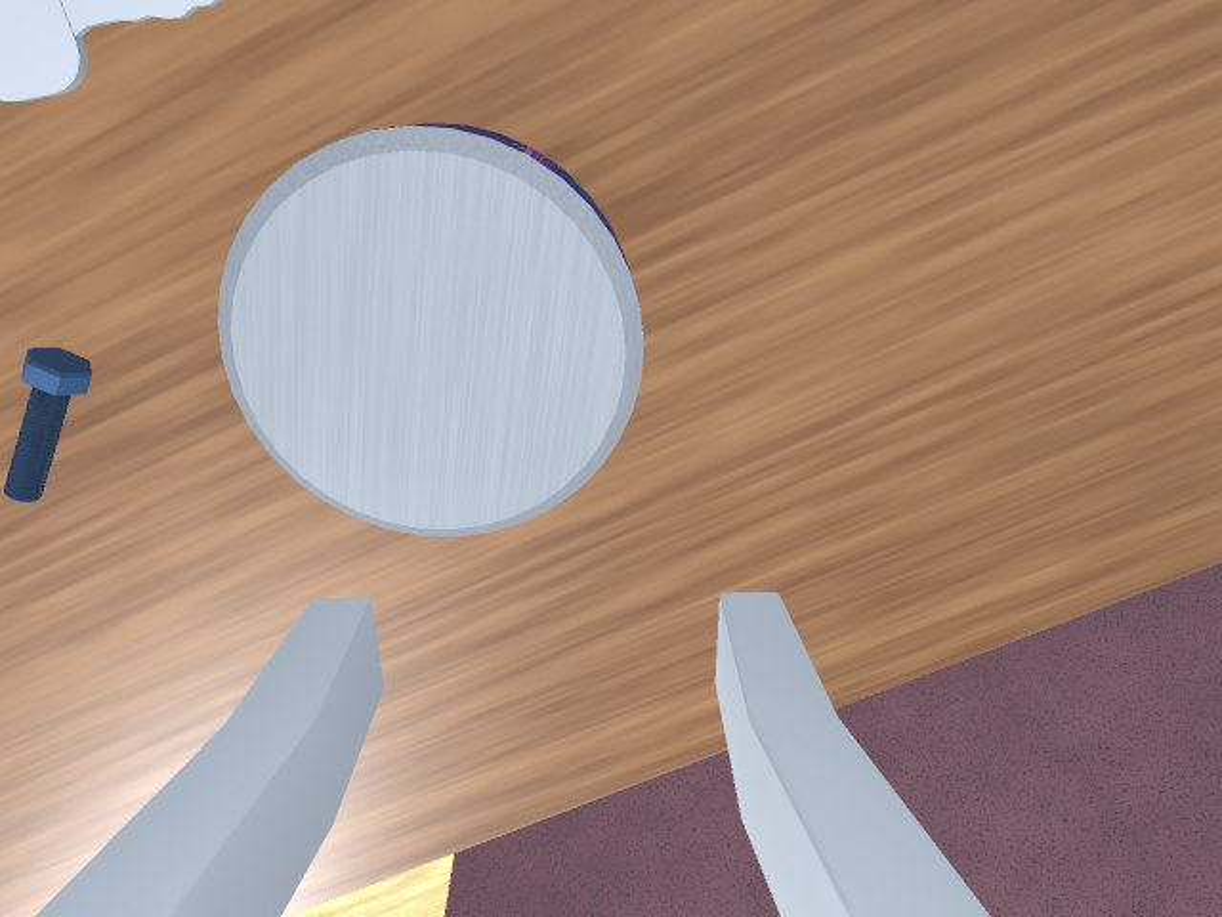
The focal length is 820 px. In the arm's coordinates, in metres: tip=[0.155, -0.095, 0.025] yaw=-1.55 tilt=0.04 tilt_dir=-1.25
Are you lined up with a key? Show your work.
Key: pixel (58, 41)
Where the gripper would land: (553, 504)
Offset right in the image ≈ -0.097 m
Offset up in the image ≈ 0.093 m
Image right, in the arm's axes = (cos(yaw), sin(yaw)) = (cos(-1.55), sin(-1.55)) = (0.021, -1.000)
Image up, in the arm's axes = (-sin(yaw), cos(yaw)) = (1.000, 0.021)
Move = offset right * image right + offset up * image up = -0.097 * (0.021, -1.000) + 0.093 * (1.000, 0.021) = (0.091, 0.099) m
Goal = tip + move = (0.155, -0.095) + (0.091, 0.099) = (0.246, 0.004) m
Length of the move = sqrt(0.091^2 + 0.099^2) = 0.134 m
Lined up (within 0.02 m)? 0.134 >= 0.02, so no
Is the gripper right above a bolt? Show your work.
Bolt: pixel (44, 417)
Where the gripper would land: (553, 504)
Offset right in the image ≈ -0.118 m
Offset up in the image ≈ 0.014 m
Image right, in the arm's axes = (cos(yaw), sin(yaw)) = (cos(-1.55), sin(-1.55)) = (0.021, -1.000)
Image up, in the arm's axes = (-sin(yaw), cos(yaw)) = (1.000, 0.021)
Move = offset right * image right + offset up * image up = -0.118 * (0.021, -1.000) + 0.014 * (1.000, 0.021) = (0.012, 0.118) m
Goal = tip + move = (0.155, -0.095) + (0.012, 0.118) = (0.167, 0.023) m
Length of the move = sqrt(0.012^2 + 0.118^2) = 0.119 m
Lined up (within 0.02 m)? 0.119 >= 0.02, so no
